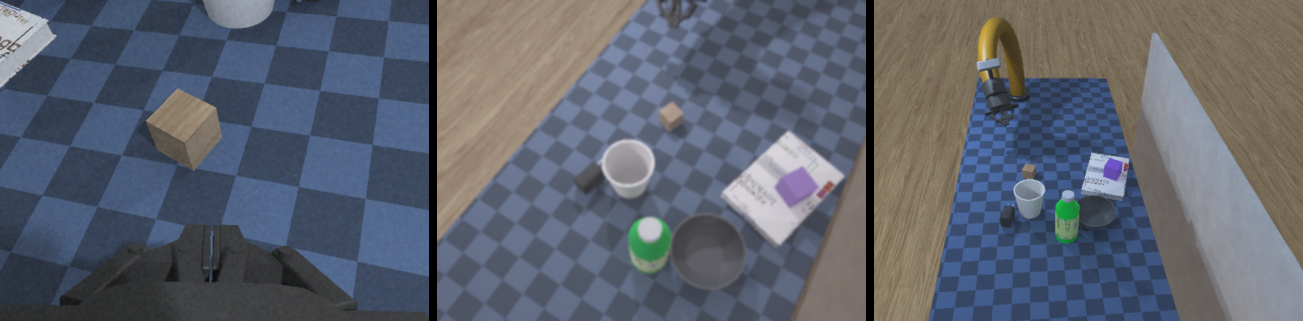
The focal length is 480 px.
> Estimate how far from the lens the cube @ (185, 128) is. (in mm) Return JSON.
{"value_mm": 303}
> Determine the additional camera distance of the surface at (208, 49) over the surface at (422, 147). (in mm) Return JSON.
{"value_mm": 78}
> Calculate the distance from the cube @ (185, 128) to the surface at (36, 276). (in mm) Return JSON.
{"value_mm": 127}
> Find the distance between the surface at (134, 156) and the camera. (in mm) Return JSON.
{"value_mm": 338}
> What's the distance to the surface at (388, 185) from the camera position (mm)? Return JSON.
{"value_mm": 299}
